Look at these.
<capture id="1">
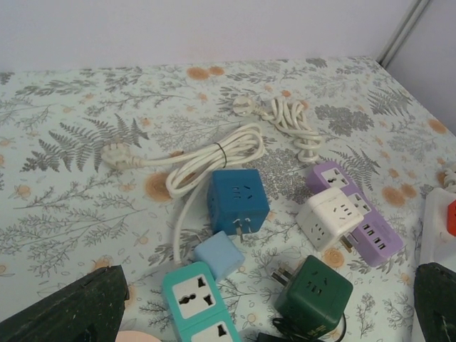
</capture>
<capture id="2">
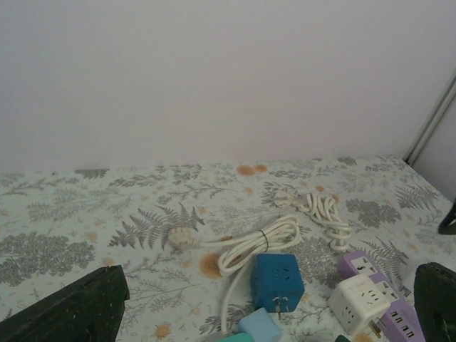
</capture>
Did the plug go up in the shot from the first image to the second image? No
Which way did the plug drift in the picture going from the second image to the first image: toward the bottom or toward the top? Toward the top
